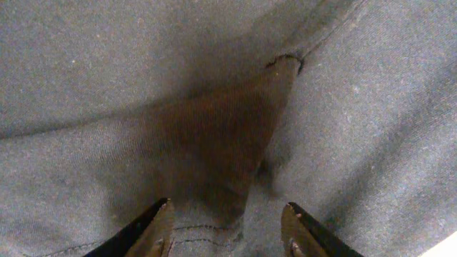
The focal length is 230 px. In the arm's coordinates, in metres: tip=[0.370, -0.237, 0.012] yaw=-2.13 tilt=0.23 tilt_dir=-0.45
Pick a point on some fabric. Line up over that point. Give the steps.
Fabric: at (105, 59)
Where the gripper would land: (227, 202)
Error right in the picture ~ -0.053 m
Error up in the picture ~ 0.060 m
Picture right, in the arm's axes = (cos(yaw), sin(yaw)) = (cos(-2.13), sin(-2.13)) = (-0.531, -0.848)
Picture up, in the arm's axes = (-sin(yaw), cos(yaw)) = (0.848, -0.531)
Move = error right * picture right + error up * picture up = -0.053 * (-0.531, -0.848) + 0.060 * (0.848, -0.531) = (0.079, 0.013) m
Goal = tip + move = (0.370, -0.237) + (0.079, 0.013) = (0.449, -0.224) m
Distance to move = sqrt(0.079**2 + 0.013**2) = 0.080 m
Lined up before the move (within 0.02 m)? 0.080 >= 0.02, so no
